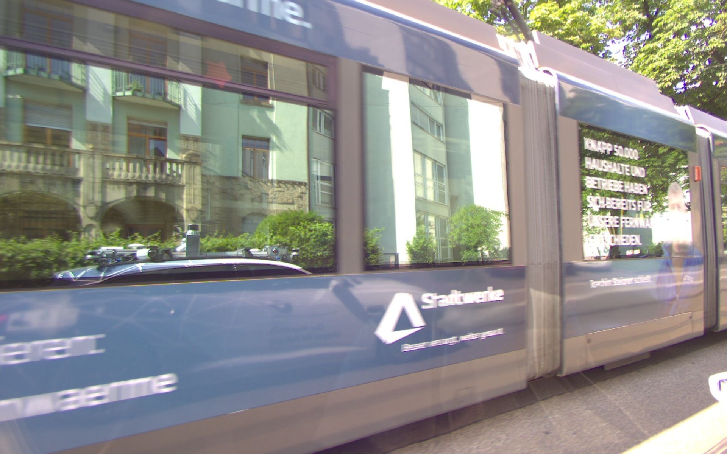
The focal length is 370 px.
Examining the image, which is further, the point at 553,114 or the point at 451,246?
the point at 553,114

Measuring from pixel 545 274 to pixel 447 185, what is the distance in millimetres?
1196

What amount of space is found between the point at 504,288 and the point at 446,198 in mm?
811

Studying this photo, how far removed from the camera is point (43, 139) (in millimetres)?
1572

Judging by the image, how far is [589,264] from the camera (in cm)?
358

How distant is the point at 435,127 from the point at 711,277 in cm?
503

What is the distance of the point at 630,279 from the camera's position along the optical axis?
3.91 meters

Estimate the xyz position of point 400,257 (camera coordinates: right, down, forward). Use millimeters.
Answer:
(265, 202, 2851)

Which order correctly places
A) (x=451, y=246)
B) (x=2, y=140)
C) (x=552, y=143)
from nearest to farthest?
(x=2, y=140) < (x=451, y=246) < (x=552, y=143)

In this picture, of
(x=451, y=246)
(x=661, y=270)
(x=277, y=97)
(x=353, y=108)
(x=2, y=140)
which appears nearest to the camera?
(x=2, y=140)

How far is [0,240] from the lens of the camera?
147cm

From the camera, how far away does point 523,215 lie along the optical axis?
3.07 meters

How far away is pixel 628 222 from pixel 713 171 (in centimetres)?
256

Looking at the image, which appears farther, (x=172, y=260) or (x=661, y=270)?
(x=661, y=270)

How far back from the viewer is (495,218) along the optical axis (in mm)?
3193

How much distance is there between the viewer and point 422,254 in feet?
8.79

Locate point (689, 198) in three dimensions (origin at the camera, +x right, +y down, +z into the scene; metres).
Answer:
(3.99, -0.38, 4.60)

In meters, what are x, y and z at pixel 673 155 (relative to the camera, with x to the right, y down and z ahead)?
(3.74, -0.87, 4.54)

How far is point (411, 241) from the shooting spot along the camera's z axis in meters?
2.71

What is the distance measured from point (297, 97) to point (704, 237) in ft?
18.8

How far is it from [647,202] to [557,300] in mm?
1845

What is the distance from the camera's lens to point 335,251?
177 inches
